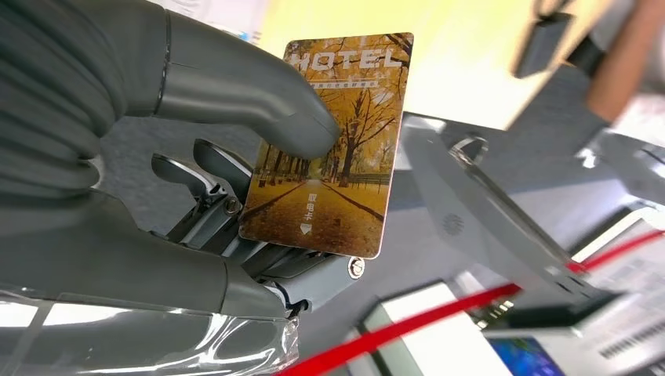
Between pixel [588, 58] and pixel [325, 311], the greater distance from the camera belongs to pixel [325, 311].
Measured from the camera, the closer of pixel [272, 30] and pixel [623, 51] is pixel [272, 30].
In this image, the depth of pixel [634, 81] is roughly 75 cm.
